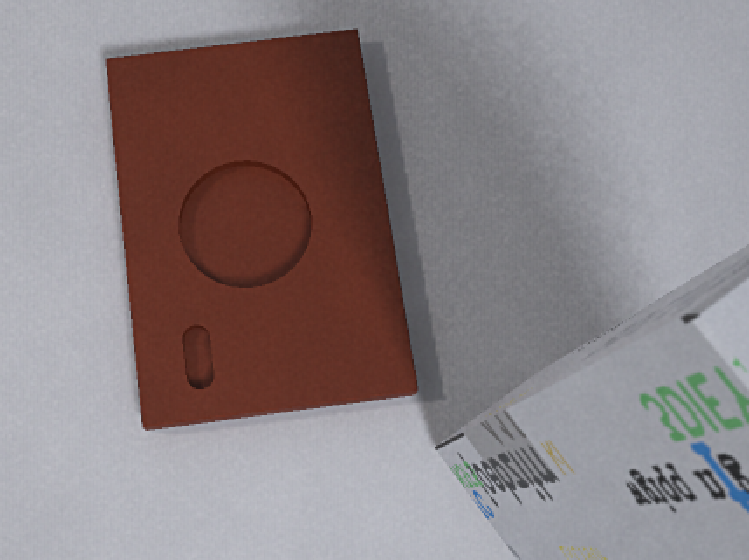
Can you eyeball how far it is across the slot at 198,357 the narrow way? 0.7 cm.
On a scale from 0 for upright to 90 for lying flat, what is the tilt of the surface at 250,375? 90°.
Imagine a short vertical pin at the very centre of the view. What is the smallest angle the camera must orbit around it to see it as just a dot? 16°.
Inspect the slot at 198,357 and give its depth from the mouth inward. 0.4 cm.
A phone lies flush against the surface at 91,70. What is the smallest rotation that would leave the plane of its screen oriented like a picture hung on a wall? 90°.
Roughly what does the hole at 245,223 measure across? 3.7 cm.
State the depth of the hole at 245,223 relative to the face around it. 0.4 cm.
